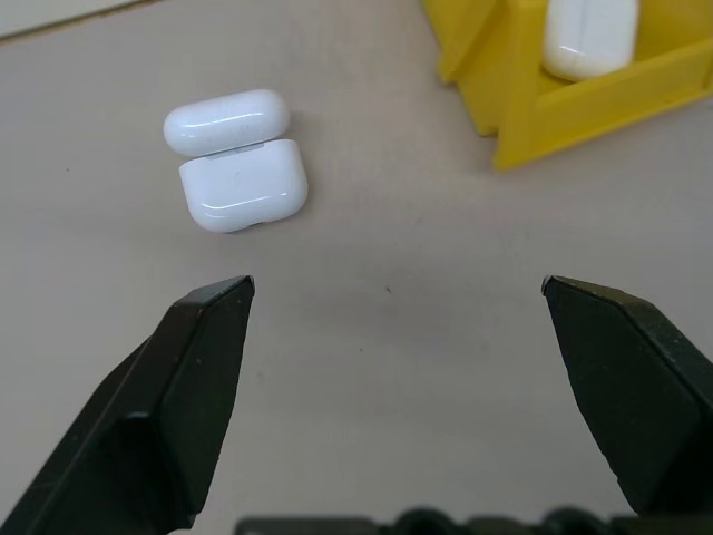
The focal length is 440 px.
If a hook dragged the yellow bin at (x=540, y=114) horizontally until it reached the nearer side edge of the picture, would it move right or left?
right
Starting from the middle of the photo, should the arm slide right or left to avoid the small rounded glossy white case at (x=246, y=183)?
right
